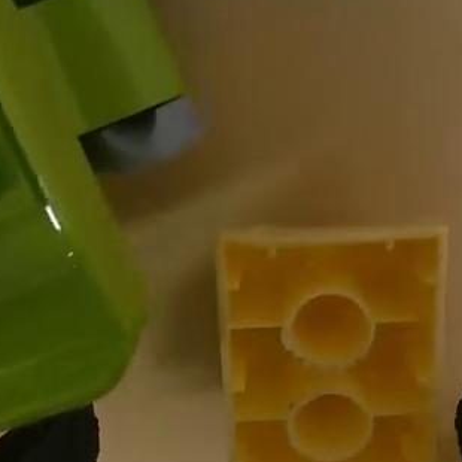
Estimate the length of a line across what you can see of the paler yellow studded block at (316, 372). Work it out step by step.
True size ≈ 3.3 cm
Opposite edges: (223, 373), (436, 372)
Size in pixels = √((436 - 223)² + (373 - 372)²) = 213 px
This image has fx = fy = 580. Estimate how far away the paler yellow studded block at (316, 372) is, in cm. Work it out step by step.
Depth = focal length · true size / size in pixels = 580 · 3.3 / 213 = 9.0 cm
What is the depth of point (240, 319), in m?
0.09
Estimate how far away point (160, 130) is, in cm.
8.6
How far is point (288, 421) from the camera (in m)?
0.09
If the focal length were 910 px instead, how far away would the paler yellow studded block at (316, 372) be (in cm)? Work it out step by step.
Depth = focal length · true size / size in pixels = 910 · 3.3 / 213 = 14.1 cm
